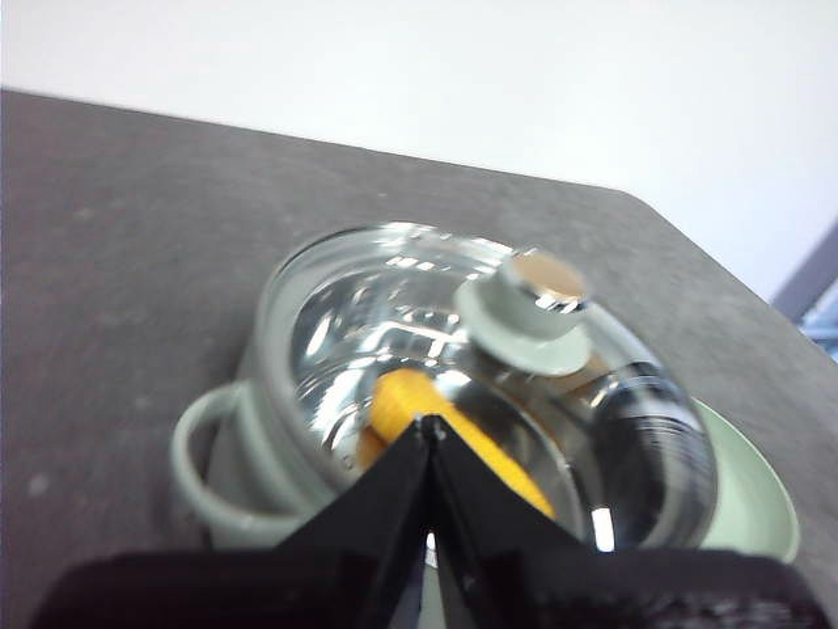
> Is the knob narrow enough to fit between fingers that open to 1.5 in? Reply YES or NO.
NO
> Relative to the knob @ (530, 308), where is the corn @ (406, 400) along the camera's left/right, up/down and forward/back axes? (Unit: inches) Round it.
2 in left / 2 in down / 3 in forward
